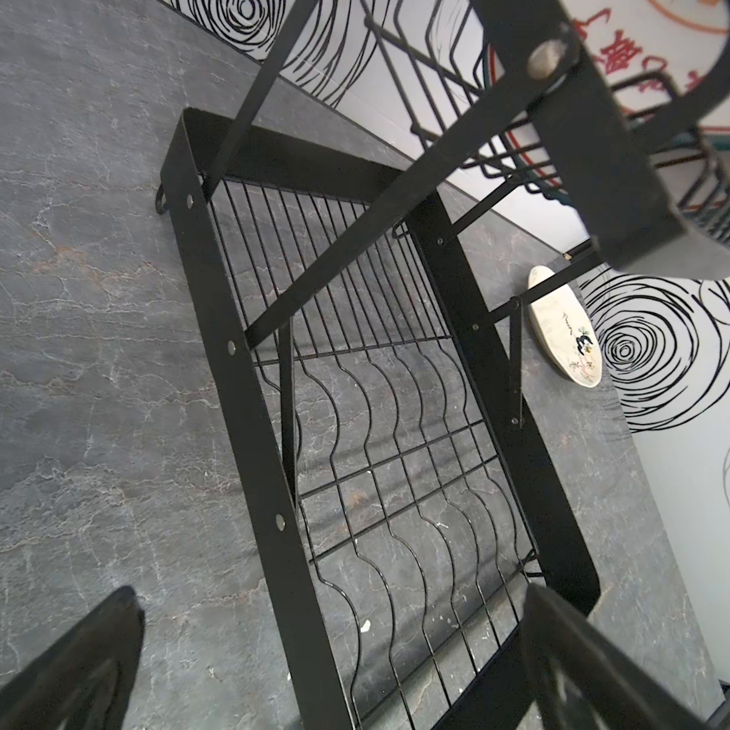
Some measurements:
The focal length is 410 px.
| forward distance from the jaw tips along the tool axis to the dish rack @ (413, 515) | 19.9 cm |
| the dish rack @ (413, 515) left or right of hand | right |
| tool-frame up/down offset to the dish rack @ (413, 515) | down: 17.3 cm |
